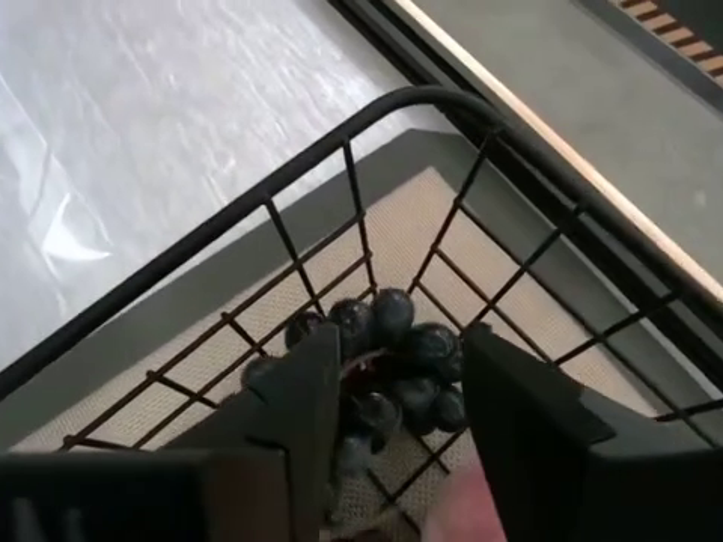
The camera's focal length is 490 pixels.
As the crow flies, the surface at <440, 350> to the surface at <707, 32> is 158.3 cm.
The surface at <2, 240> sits 25.1 cm from the camera.
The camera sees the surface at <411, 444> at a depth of 21.1 cm.
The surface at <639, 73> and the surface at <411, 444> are 138.1 cm apart.
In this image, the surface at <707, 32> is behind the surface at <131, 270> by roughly 104.8 cm.
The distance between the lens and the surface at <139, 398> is 22.0 cm.
